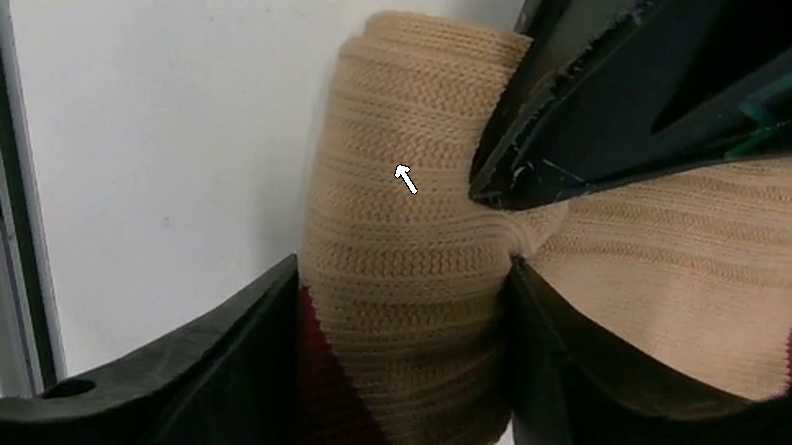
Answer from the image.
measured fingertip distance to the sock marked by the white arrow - 3.8cm.
